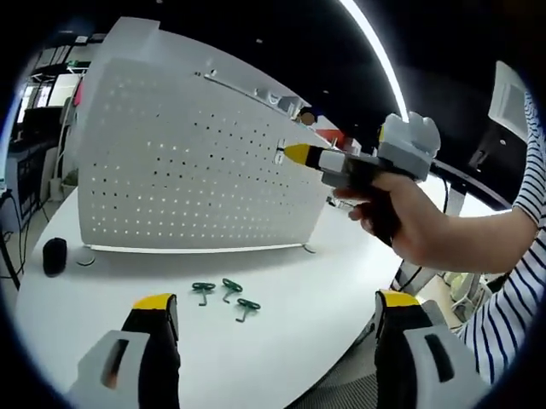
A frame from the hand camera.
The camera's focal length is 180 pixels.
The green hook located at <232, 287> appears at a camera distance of 32.8 cm.
